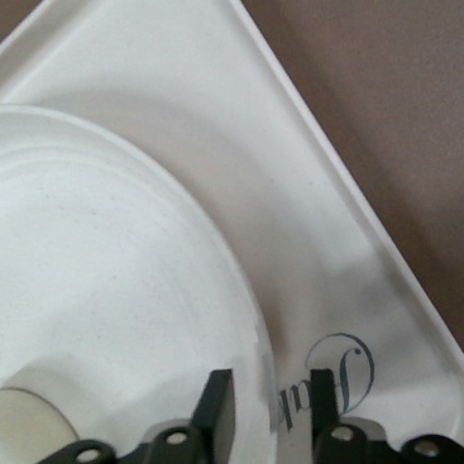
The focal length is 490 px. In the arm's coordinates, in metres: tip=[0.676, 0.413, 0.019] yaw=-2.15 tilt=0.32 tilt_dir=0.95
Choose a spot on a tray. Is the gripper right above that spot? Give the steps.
Tray: at (143, 46)
Where the gripper would land: (270, 396)
Error right in the picture ≈ -0.046 m
Error up in the picture ≈ 0.118 m
Picture right, in the arm's axes = (cos(yaw), sin(yaw)) = (cos(-2.15), sin(-2.15)) = (-0.547, -0.837)
Picture up, in the arm's axes = (-sin(yaw), cos(yaw)) = (0.837, -0.547)
Move = error right × picture right + error up × picture up = -0.046 × (-0.547, -0.837) + 0.118 × (0.837, -0.547) = (0.124, -0.026) m
New position = tip + move = (0.676, 0.413) + (0.124, -0.026) = (0.800, 0.387) m
Length of the move = √(0.124² + (-0.026)²) = 0.127 m
Lined up (within 0.02 m)? 0.127 ≥ 0.02, so no
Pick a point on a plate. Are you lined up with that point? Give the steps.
Plate: at (65, 273)
Where the gripper would land: (270, 396)
Error right in the picture ≈ -0.083 m
Error up in the picture ≈ 0.038 m
Picture right, in the arm's axes = (cos(yaw), sin(yaw)) = (cos(-2.15), sin(-2.15)) = (-0.547, -0.837)
Picture up, in the arm's axes = (-sin(yaw), cos(yaw)) = (0.837, -0.547)
Move = error right × picture right + error up × picture up = -0.083 × (-0.547, -0.837) + 0.038 × (0.837, -0.547) = (0.077, 0.049) m
New position = tip + move = (0.676, 0.413) + (0.077, 0.049) = (0.753, 0.462) m
Length of the move = √(0.077² + 0.049²) = 0.091 m
Lined up (within 0.02 m)? 0.091 ≥ 0.02, so no
